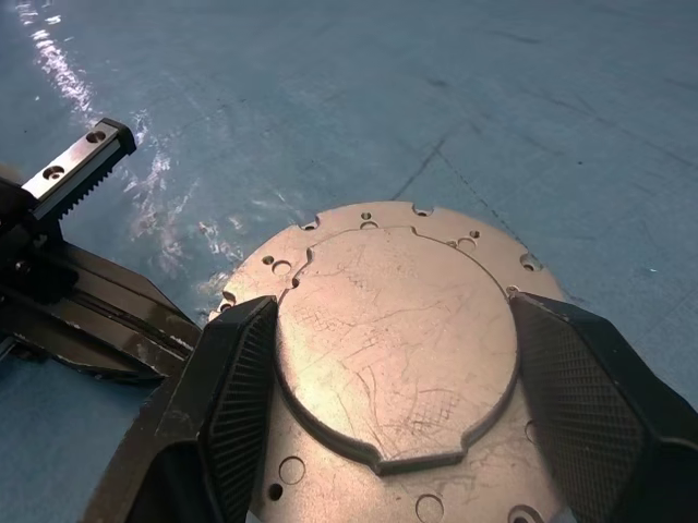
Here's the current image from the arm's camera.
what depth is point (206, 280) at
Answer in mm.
174 mm
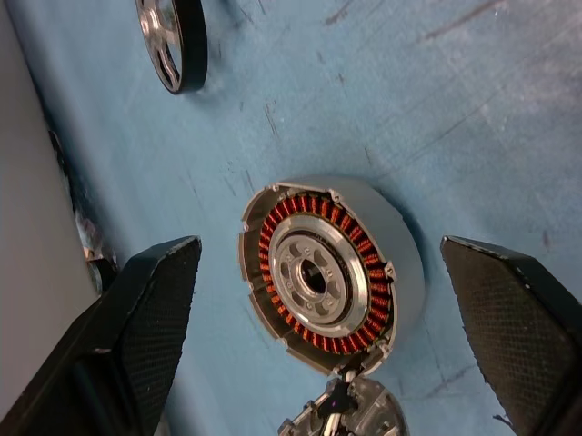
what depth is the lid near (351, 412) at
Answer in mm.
151 mm
